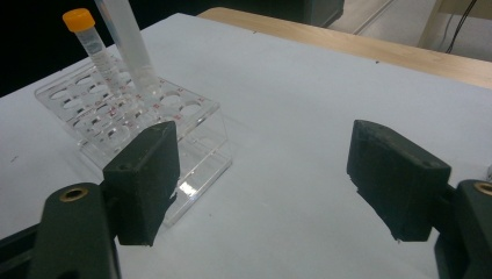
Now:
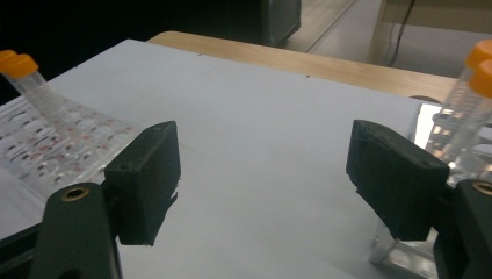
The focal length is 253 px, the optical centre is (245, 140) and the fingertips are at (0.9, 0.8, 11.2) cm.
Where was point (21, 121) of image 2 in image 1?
[87, 85]
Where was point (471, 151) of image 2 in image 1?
out of view
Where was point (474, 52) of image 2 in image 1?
out of view
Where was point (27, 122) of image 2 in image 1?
[93, 86]
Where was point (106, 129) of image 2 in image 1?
[175, 99]
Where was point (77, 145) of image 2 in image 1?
[145, 114]
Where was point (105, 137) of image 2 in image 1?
[175, 107]
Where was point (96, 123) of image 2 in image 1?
[164, 92]
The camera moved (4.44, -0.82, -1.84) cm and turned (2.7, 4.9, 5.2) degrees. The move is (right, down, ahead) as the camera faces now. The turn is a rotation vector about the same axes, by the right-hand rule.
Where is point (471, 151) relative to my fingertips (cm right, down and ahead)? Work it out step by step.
In image 1: out of view, so can't triangulate
Depth by eye ≈ 15.0 cm
Right of the camera ≈ 13.6 cm
Down from the camera ≈ 0.7 cm
From the fingertips = (right, down, depth) − fingertips = (13.6, 0.7, 15.0) − (0.9, 0.8, 11.2) = (12.7, -0.1, 3.8) cm
If I closed now, would that point be between the fingertips? no
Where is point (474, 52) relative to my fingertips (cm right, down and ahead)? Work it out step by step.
In image 1: out of view, so can't triangulate
Depth by eye ≈ 14.0 cm
Right of the camera = (x − centre x) × depth ÷ focal length = (474 − 245) × 14.0 ÷ 253 = 12.7 cm
Down from the camera = (y − centre y) × depth ÷ focal length = (52 − 140) × 14.0 ÷ 253 = -4.9 cm
From the fingertips = (right, down, depth) − fingertips = (12.7, -4.9, 14.0) − (0.9, 0.8, 11.2) = (11.8, -5.7, 2.8) cm
If I closed now, would that point be between the fingertips? no
